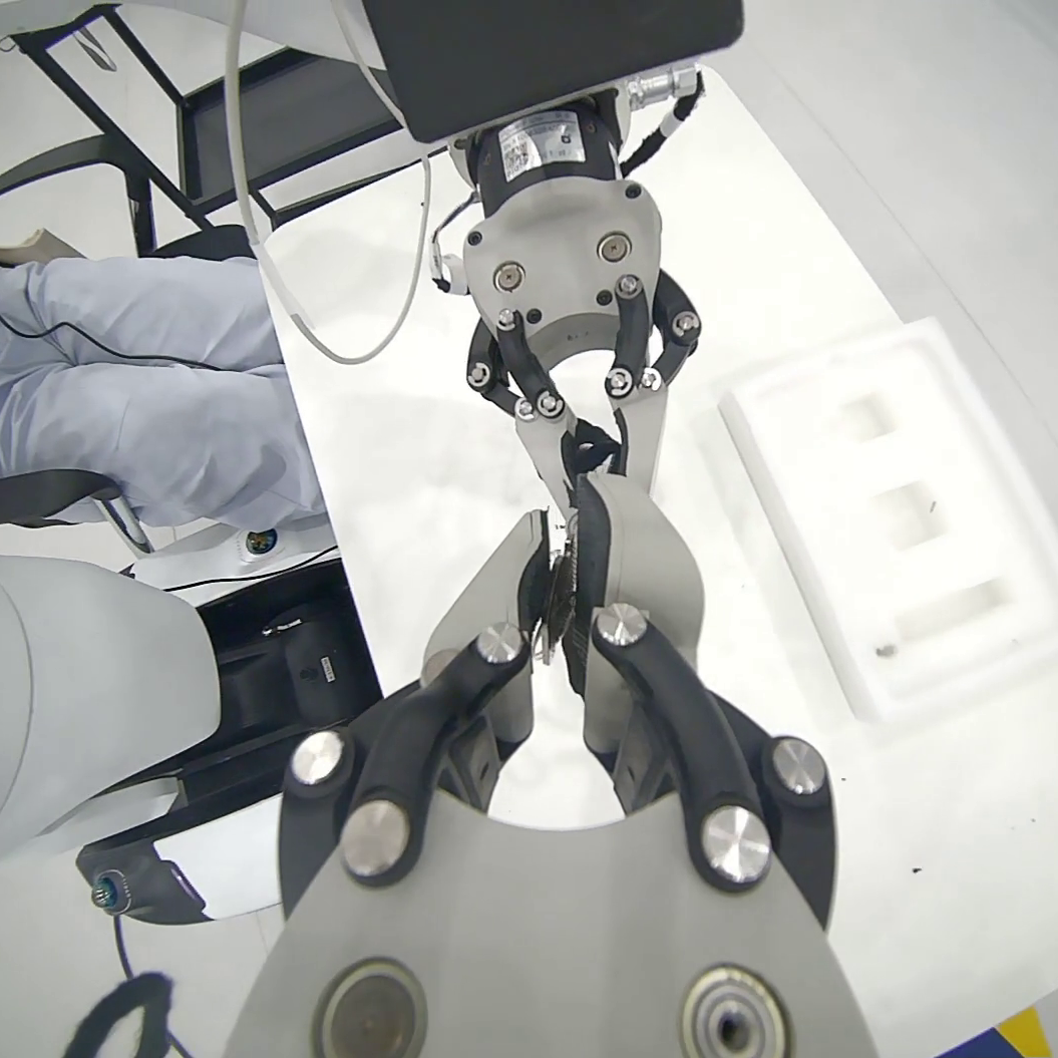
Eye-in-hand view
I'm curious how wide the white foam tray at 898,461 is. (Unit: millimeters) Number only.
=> 217
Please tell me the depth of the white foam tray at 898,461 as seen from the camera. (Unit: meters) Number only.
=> 0.403
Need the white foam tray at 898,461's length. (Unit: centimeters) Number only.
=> 30.6
